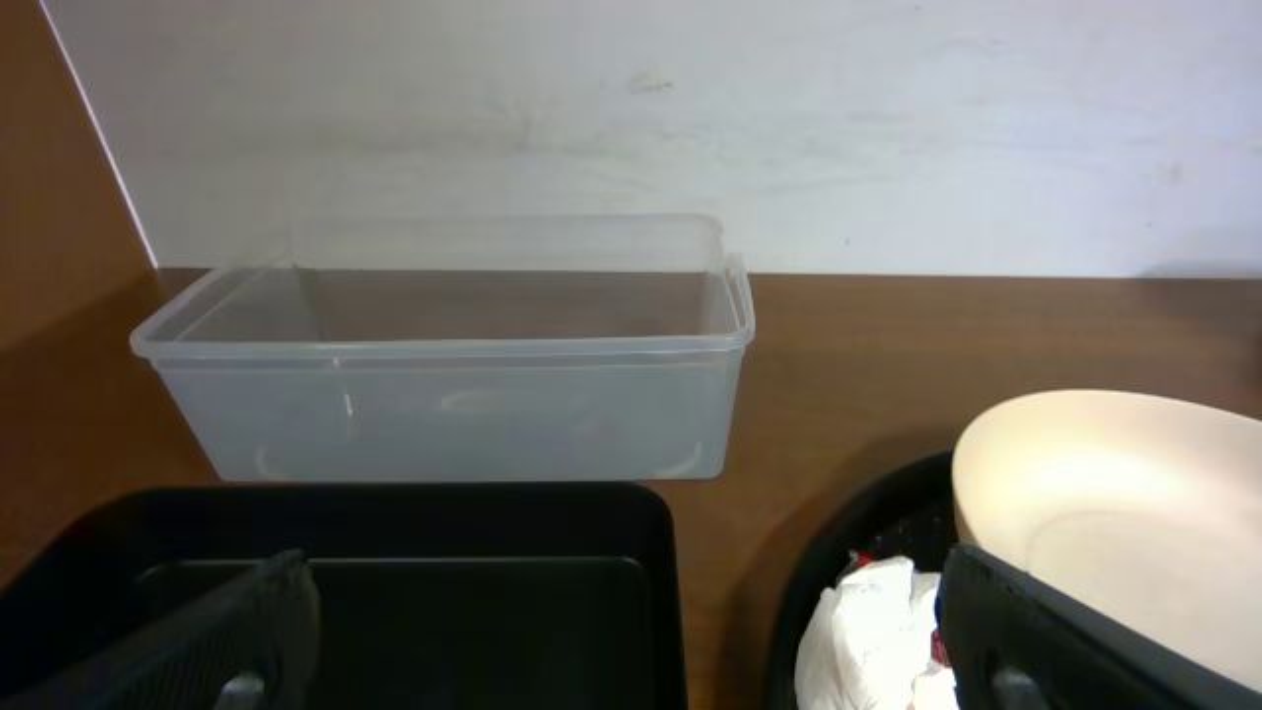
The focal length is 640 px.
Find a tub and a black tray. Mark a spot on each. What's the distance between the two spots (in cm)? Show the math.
Tub: at (444, 375), depth ≈ 30.9 cm
Black tray: at (395, 590), depth ≈ 29.6 cm
Gap across the image ≈ 10.1 cm
Depth gap = 30.9 - 29.6 = 1.3 cm
Straight-line distance = sqrt(gap across the image^2 + depth gap^2) = sqrt(10.1^2 + 1.3^2) = 10.2 cm
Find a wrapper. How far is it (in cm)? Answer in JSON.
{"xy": [866, 632], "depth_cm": 21.8}
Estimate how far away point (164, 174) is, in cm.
59.9
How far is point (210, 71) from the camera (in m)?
0.547
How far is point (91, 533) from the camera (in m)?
0.294
